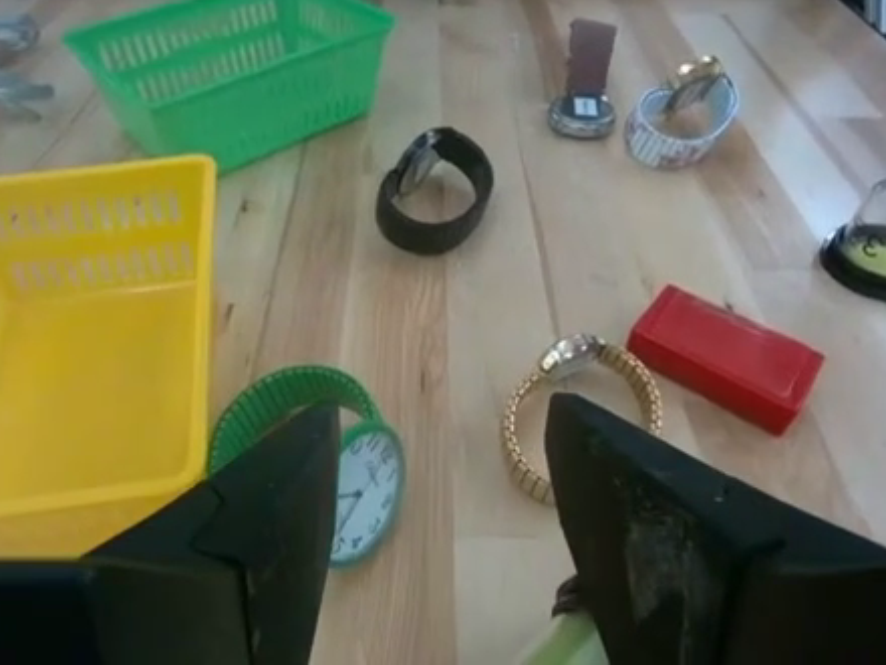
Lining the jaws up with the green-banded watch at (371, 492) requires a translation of 16 mm left and 64 mm down.
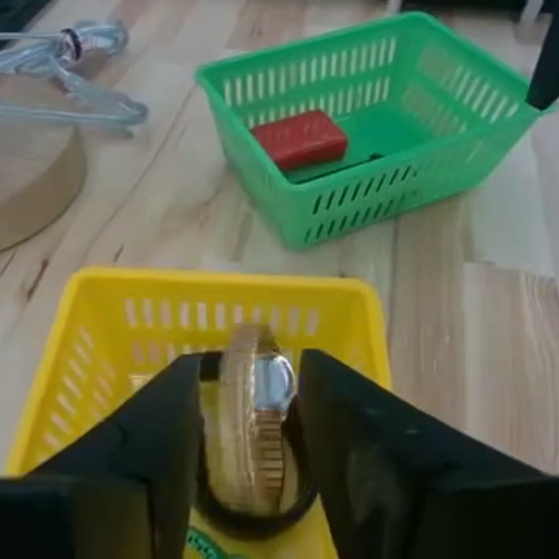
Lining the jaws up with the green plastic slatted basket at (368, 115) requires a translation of 96 mm right and 47 mm up.
